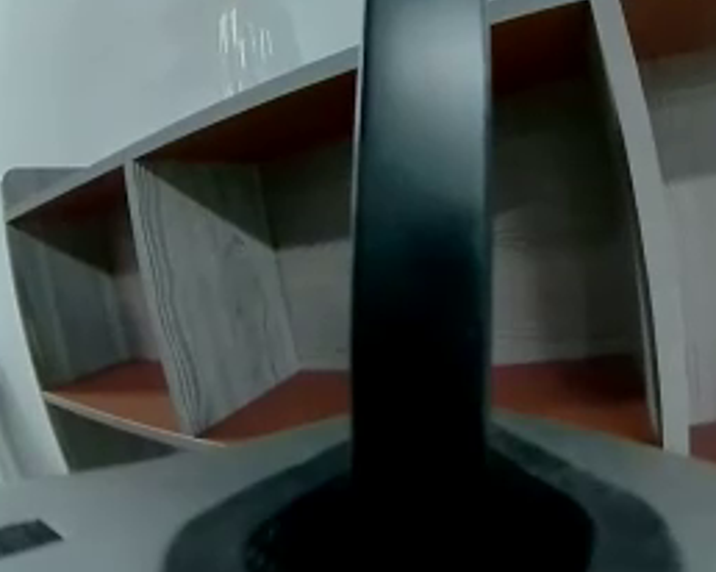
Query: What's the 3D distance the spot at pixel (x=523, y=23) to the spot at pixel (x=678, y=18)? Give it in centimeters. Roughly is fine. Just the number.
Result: 9
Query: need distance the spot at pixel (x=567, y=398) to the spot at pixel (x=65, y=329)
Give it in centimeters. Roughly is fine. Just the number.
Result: 57
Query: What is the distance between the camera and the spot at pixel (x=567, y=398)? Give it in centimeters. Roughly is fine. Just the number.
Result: 25
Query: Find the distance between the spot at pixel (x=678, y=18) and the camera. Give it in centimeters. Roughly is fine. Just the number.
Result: 14
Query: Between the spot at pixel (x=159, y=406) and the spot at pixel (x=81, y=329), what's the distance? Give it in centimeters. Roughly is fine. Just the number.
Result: 23
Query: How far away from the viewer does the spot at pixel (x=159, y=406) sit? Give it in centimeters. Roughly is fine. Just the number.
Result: 39
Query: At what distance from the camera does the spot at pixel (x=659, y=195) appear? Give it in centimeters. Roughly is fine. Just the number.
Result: 13
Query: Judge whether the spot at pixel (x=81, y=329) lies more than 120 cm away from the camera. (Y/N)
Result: N
